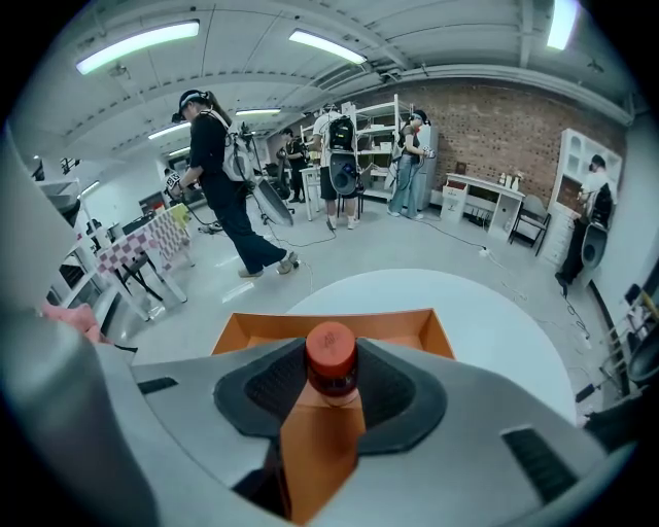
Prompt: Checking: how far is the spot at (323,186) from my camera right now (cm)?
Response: 183.5cm from the camera.

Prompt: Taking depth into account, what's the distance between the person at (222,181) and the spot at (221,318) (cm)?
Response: 103.1cm

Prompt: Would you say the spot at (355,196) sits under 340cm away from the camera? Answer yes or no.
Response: yes

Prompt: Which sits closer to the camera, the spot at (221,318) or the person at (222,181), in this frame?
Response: The person at (222,181) is closer.

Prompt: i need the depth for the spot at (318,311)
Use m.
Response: 0.247m from the camera.

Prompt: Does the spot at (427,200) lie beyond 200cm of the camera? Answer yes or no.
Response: yes

